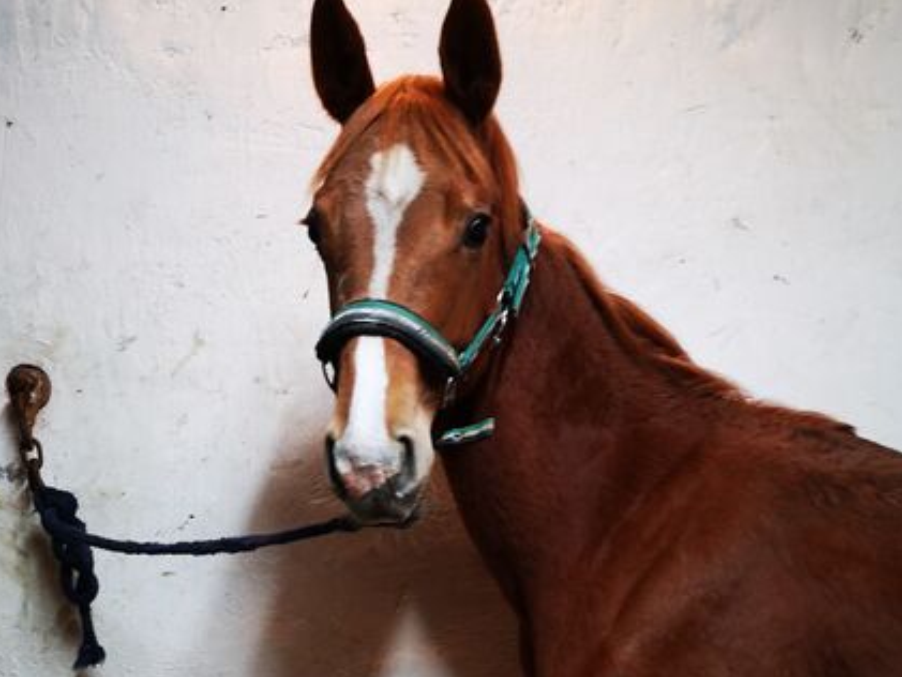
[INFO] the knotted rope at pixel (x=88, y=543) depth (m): 1.6
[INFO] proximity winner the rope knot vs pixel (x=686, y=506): pixel (x=686, y=506)
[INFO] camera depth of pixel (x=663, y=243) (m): 1.7
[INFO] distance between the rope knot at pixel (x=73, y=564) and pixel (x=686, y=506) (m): 0.8
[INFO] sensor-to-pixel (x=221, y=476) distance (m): 1.7
